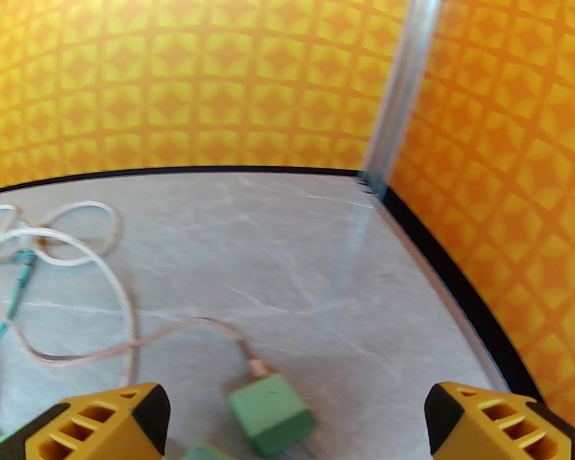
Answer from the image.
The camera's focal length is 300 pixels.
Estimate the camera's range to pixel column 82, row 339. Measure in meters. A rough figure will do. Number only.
0.19
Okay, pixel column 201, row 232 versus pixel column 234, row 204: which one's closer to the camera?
pixel column 201, row 232
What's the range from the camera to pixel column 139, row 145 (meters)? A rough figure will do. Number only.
0.39
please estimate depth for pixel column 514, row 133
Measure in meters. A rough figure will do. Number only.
0.26
